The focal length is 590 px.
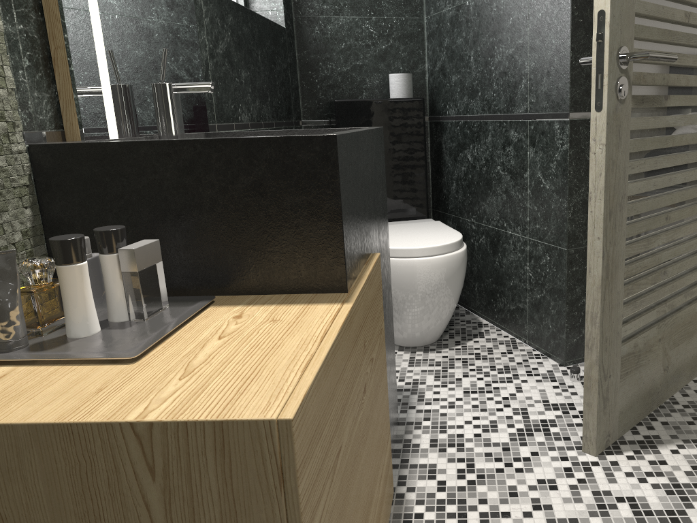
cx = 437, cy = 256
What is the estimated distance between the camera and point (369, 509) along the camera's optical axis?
1.29 meters

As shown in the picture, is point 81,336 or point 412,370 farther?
point 412,370

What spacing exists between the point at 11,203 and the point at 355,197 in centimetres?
67

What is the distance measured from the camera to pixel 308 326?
104 cm

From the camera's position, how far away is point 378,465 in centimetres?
146

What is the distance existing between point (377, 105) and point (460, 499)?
2143mm

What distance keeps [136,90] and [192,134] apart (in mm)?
324

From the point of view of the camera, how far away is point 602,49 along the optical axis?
1632mm

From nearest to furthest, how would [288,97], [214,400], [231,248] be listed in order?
[214,400] → [231,248] → [288,97]

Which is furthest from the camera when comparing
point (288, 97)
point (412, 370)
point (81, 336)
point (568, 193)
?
point (288, 97)

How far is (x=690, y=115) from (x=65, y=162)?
1858 millimetres

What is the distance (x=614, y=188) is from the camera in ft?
5.75

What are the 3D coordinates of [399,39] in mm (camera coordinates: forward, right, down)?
(3381, -214, -1238)

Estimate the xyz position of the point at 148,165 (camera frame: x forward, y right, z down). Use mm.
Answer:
(1183, -575, -183)

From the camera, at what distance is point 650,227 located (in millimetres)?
1954

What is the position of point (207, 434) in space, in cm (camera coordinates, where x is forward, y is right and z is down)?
(73, -28, 22)

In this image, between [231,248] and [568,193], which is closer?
[231,248]

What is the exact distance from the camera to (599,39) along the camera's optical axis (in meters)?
1.63

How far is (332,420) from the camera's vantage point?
3.11 ft

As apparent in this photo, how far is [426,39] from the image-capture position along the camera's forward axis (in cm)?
342

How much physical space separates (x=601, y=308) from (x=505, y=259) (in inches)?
45.3

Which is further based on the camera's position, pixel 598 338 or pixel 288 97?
pixel 288 97

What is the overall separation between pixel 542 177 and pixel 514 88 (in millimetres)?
440
